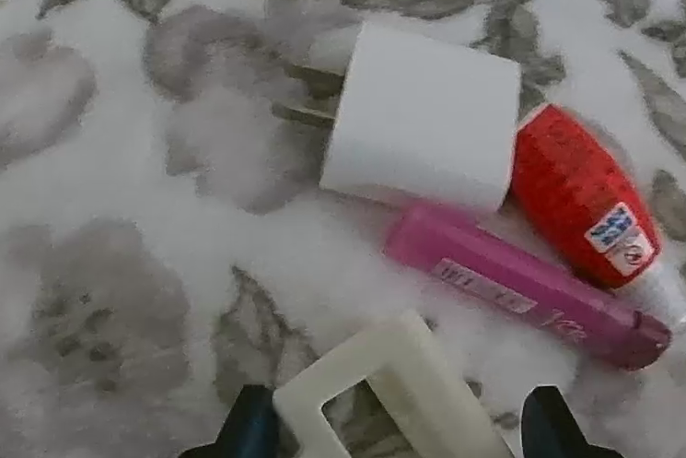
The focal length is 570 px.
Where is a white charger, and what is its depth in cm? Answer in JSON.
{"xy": [425, 113], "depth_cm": 12.7}
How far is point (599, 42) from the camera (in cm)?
18.2
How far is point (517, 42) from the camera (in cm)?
17.1
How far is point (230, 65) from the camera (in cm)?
14.4
